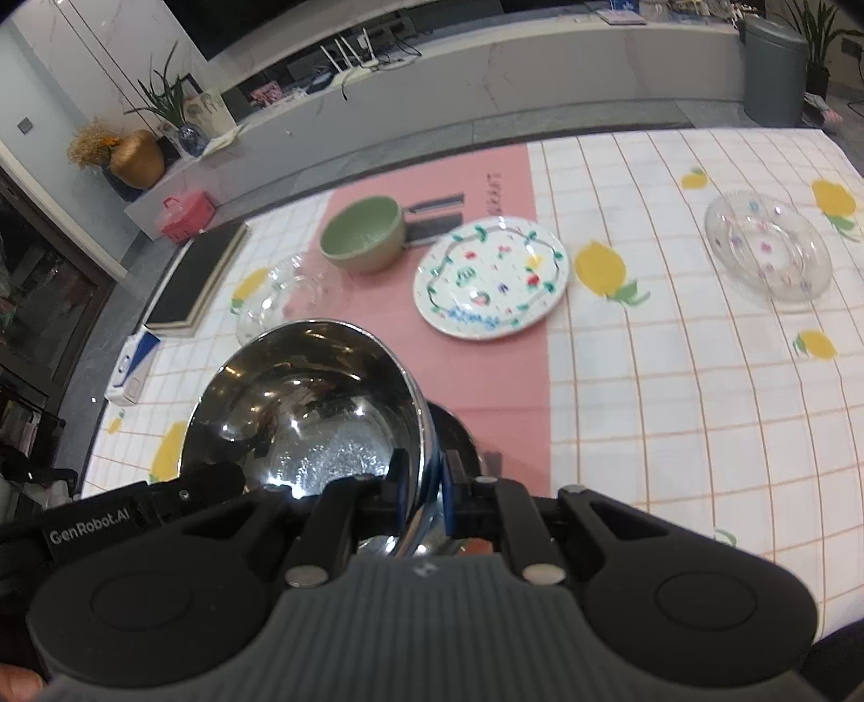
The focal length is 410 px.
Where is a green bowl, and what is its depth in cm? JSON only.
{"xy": [365, 231], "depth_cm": 44.6}
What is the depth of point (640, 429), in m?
0.26
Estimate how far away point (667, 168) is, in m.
0.37
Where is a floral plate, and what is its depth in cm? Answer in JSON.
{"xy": [491, 277], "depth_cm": 37.1}
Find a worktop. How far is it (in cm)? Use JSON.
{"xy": [675, 405], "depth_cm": 25.8}
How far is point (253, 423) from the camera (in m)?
0.18
